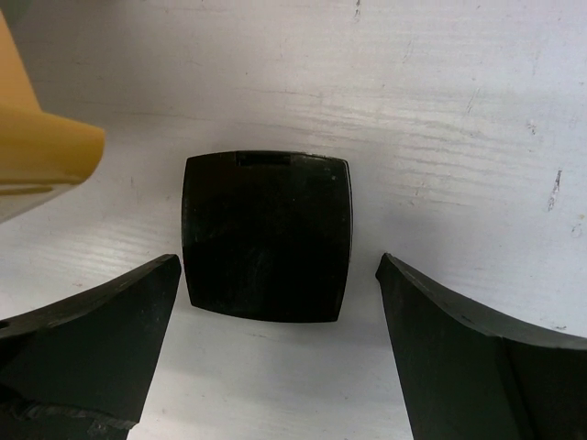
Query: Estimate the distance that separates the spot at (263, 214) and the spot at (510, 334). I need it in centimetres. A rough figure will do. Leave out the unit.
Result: 9
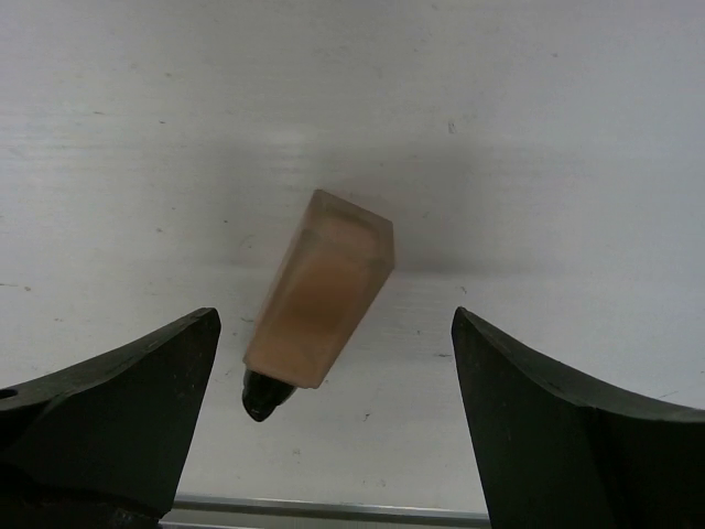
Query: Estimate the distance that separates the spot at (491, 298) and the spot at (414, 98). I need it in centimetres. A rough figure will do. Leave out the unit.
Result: 9
